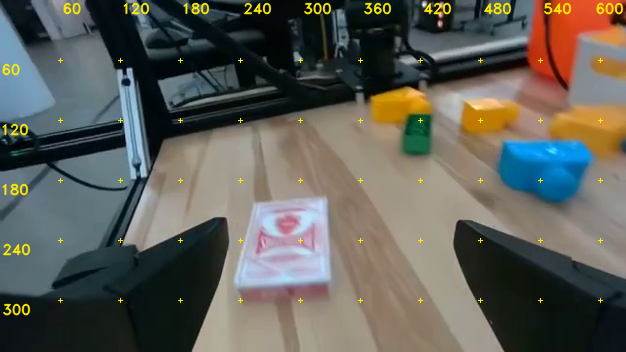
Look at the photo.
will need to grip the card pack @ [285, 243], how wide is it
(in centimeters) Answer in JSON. {"value_cm": 6.7}
